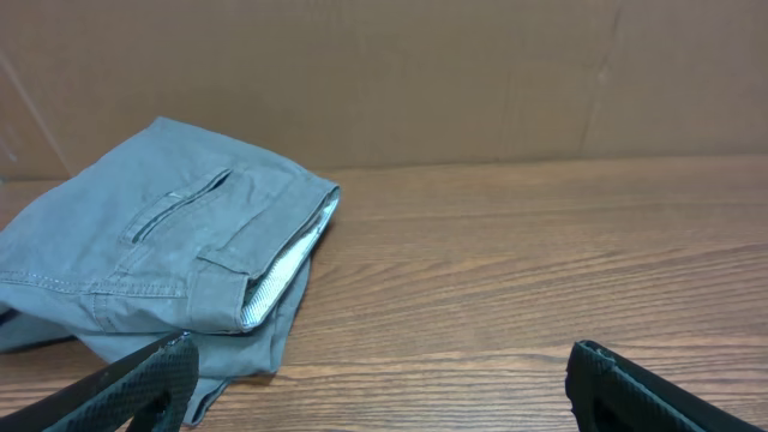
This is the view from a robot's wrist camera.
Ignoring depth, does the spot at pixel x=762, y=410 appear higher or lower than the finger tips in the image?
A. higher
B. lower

B

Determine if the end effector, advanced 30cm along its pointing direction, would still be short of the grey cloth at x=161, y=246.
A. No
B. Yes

A

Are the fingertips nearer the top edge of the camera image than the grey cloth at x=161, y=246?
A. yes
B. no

B

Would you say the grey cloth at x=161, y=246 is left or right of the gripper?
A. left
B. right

A

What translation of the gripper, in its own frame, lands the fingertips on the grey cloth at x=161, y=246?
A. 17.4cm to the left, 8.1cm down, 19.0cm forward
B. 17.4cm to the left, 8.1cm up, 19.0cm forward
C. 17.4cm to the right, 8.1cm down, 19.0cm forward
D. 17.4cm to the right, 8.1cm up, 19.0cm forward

A

